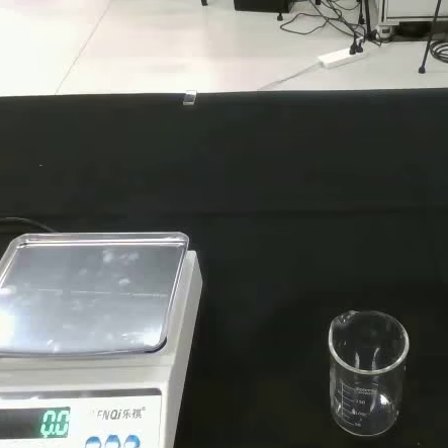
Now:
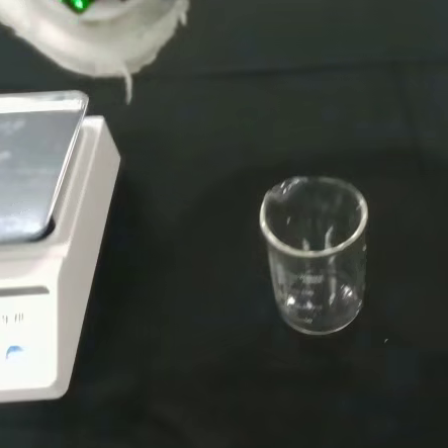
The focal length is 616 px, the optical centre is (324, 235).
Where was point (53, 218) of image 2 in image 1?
[166, 334]
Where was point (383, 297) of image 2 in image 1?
[416, 409]
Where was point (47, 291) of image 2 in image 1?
[159, 392]
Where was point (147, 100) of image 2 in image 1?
[221, 234]
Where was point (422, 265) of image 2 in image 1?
[447, 383]
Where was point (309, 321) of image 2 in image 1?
[358, 425]
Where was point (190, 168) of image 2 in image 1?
[258, 292]
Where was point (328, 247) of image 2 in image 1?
[379, 367]
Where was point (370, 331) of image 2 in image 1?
[406, 436]
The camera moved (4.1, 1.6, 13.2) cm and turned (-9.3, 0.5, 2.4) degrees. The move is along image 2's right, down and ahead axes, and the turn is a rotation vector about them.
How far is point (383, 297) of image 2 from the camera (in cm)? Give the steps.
In image 1: (416, 409)
Lens distortion: small
With the camera's turn undone = (416, 409) rotated by (9.3, -0.5, -2.4) degrees = (413, 301)
Disparity in x = 413 - 383 = 30 px
Pixels from centre = 413 - 324 = 89 px
Depth = (focal length * move right - pixels from centre * move ahead) / disparity = (616 * 4.1 - 89 * 13.2) / 30 = (2525.6 - 1174.8) / 30 = 1350.8 / 30 = 45.0 cm
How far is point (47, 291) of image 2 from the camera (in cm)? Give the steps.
In image 1: (159, 392)
Lens distortion: small
With the camera's turn undone = (159, 392) rotated by (9.3, -0.5, -2.4) degrees = (162, 296)
Disparity in x = 162 - 47 = 115 px
Pixels from centre = 162 - 324 = -162 px
Depth = (focal length * move right - pixels from centre * move ahead) / disparity = (616 * 4.1 - (-162) * 13.2) / 115 = (2525.6 - (-2138.4)) / 115 = 4664 / 115 = 40.6 cm
